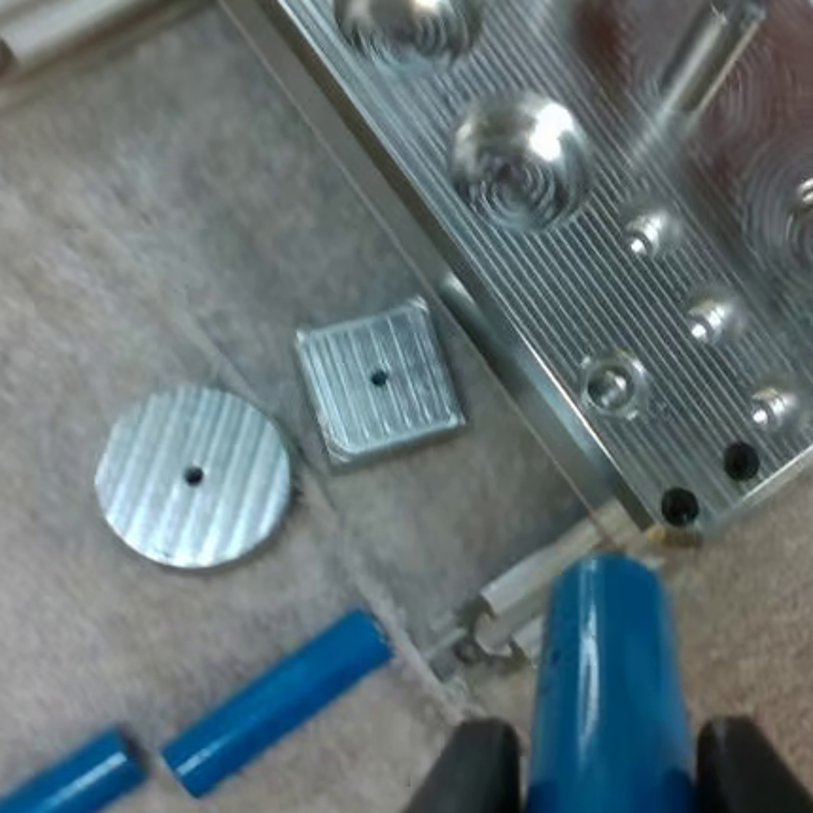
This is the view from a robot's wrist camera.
If the camera had to face away from the blue cylinder at (101, 770), which way would it rotate, left or right?
=> right
Which would be the incorrect pick if the instruction was 'take the one on the left in this view', the grey disc or the metal fixture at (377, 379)?
=> the metal fixture
Suppose the image is mirrored top-to-bottom; is the blue cylinder at (101, 770) then positioned lower in it than the grey disc?
=> no
A bar sliding in from the right side of the image would reach which one last, the metal fixture or the grey disc?
=> the grey disc
